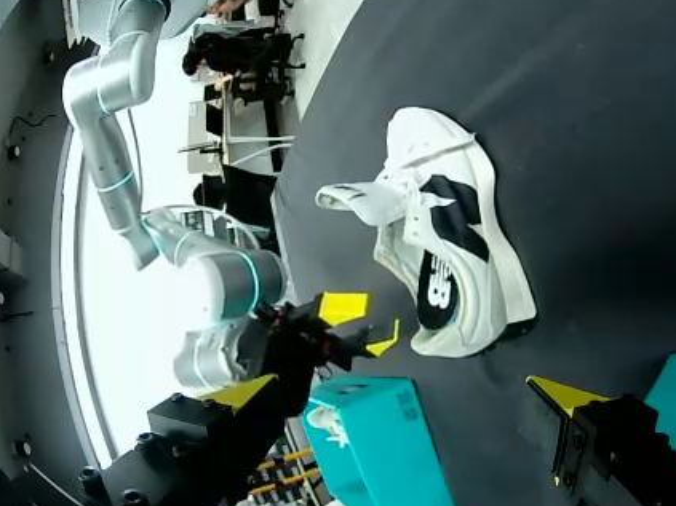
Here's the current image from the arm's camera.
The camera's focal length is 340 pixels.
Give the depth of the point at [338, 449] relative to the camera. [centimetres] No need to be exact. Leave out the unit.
77
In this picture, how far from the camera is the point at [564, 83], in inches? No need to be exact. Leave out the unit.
9
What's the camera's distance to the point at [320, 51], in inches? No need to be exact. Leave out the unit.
102
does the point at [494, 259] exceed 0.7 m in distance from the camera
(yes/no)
no
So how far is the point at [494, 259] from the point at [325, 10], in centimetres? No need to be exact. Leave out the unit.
307
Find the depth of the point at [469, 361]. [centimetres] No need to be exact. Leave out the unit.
39
